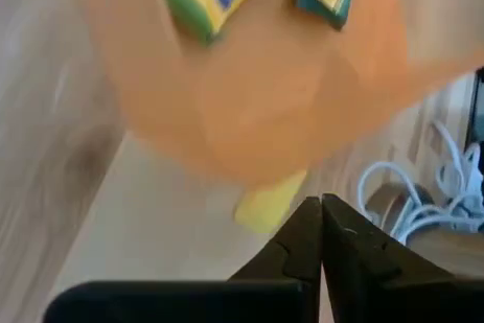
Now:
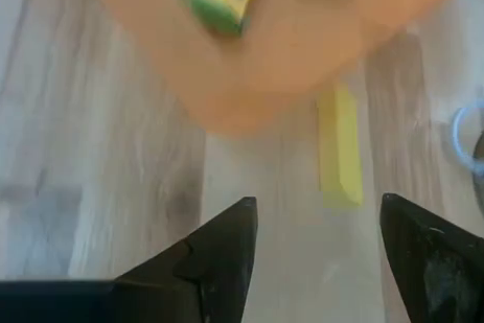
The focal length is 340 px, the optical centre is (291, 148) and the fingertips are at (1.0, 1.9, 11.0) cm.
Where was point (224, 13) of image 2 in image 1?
[198, 15]
